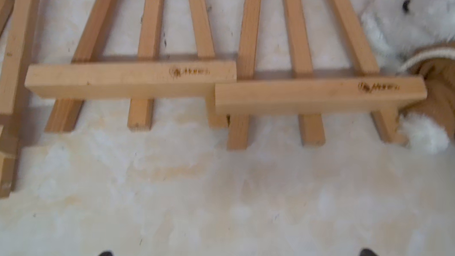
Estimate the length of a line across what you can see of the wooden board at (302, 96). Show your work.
Actual span: about 19.1 cm
Opposite edges: (216, 99), (426, 92)
Span in pixels = sqrt((426 - 216)^2 + (99 - 92)^2) = 210 px
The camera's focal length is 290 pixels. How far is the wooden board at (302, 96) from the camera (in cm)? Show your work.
Distance = focal length * actual span / span in pixels = 290 * 19.1 / 210 = 26.4 cm
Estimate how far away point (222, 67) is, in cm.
26.8
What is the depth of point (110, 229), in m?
0.25
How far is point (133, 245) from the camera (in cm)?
24.9
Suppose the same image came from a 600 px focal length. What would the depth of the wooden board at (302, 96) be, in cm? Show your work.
Distance = focal length * actual span / span in pixels = 600 * 19.1 / 210 = 54.6 cm
